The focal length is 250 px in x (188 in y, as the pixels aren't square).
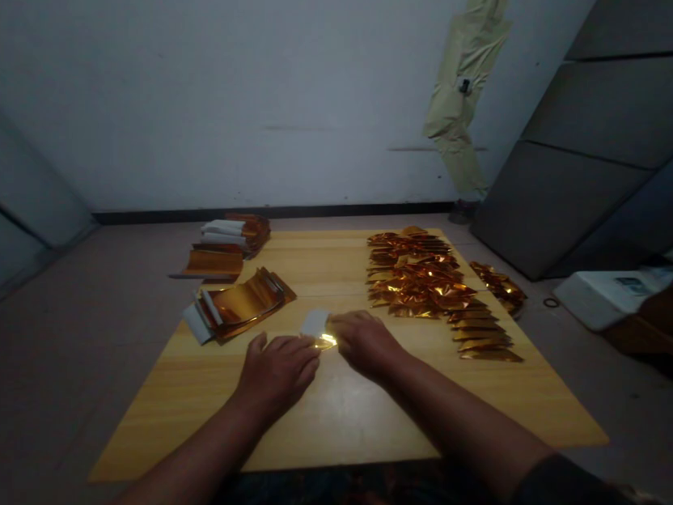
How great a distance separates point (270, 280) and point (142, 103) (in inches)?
60.02

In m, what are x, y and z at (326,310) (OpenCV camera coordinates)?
(-0.019, 0.141, 0.479)

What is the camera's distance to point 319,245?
0.669 m

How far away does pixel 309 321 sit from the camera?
46.2cm

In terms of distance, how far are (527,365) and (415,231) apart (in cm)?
45.0

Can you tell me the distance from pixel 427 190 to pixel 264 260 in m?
1.542

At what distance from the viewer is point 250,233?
62.8 cm

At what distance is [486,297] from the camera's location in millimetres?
498

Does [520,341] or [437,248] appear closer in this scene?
[520,341]

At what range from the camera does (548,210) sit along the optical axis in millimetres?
1101

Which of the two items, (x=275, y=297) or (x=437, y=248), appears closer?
(x=275, y=297)

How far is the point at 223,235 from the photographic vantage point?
1.903 feet

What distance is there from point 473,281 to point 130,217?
6.741 feet

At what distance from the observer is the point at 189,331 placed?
0.452 metres

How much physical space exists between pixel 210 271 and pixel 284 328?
0.856ft

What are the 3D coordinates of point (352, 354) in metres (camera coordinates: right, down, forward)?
(0.024, 0.197, 0.377)

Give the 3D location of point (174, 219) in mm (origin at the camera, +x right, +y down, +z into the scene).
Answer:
(-1144, -309, 1827)

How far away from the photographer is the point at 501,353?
405 mm

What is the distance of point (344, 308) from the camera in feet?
1.577

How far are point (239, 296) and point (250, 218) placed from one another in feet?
0.876
